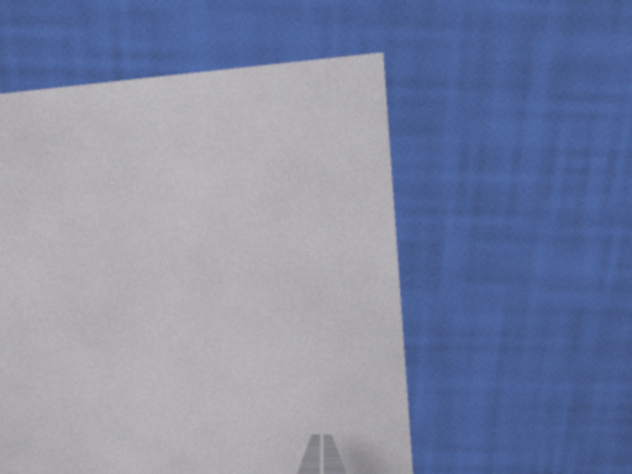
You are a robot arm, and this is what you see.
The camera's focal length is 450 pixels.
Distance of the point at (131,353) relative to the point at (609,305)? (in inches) 4.9 inches
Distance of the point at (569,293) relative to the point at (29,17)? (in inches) 5.7 inches
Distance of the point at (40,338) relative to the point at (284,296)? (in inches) 2.5 inches
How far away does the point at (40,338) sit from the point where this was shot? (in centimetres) 11.4 centimetres
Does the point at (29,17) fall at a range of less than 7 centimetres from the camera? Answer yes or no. no
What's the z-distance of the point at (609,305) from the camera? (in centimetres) 11.6 centimetres
